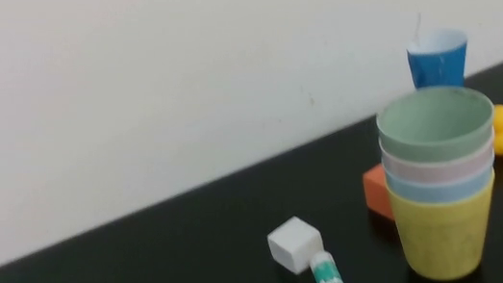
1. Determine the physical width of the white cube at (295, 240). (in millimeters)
40 millimeters
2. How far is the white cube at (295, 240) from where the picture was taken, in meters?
0.488 meters
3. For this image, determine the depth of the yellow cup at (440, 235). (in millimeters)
417 millimeters
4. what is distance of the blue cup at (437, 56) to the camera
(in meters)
0.506 meters
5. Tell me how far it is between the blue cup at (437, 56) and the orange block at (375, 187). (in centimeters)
12.4 centimeters
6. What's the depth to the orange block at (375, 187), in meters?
0.521 meters
